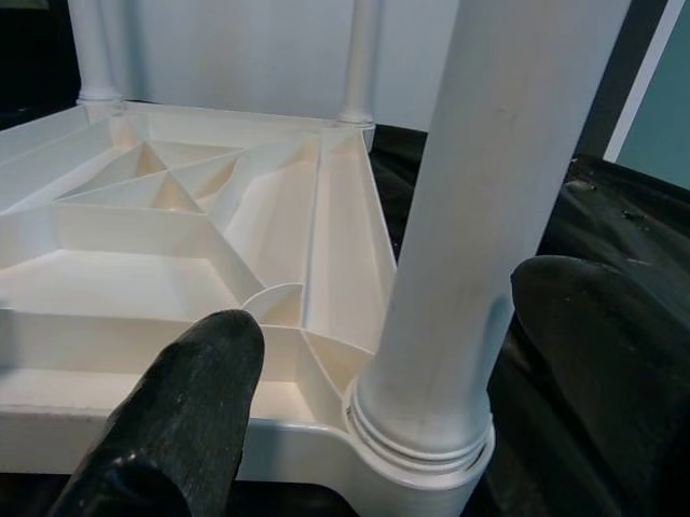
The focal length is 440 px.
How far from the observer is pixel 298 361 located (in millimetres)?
162

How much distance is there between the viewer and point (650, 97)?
2.110ft

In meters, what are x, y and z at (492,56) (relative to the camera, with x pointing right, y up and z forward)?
(0.031, 0.042, 0.093)

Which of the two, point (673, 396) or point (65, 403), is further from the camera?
point (65, 403)

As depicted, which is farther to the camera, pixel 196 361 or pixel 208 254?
pixel 208 254

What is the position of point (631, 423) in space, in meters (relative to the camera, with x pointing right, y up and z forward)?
(0.042, -0.025, 0.064)

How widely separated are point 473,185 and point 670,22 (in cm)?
70.6

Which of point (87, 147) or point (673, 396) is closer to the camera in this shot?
point (673, 396)

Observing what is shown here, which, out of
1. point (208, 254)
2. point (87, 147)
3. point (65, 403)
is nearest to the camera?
point (65, 403)

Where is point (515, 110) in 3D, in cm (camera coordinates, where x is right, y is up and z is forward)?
(3.7, 3.1, 9.4)

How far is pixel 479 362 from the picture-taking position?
119 millimetres

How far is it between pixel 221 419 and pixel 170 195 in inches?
9.72

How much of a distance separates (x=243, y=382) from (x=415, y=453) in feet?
0.22

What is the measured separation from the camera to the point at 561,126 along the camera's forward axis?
9.7 cm

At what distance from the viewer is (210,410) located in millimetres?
70

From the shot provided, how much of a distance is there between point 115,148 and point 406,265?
36.9 cm

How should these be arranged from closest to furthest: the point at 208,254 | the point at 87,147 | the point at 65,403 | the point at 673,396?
the point at 673,396 → the point at 65,403 → the point at 208,254 → the point at 87,147

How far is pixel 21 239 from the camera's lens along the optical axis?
21.8 centimetres

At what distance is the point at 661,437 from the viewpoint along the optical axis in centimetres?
6.0

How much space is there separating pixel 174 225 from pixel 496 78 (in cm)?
19.4

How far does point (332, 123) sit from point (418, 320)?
0.41 m

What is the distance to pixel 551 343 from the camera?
8.2 cm

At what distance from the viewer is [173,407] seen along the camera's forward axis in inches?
2.51
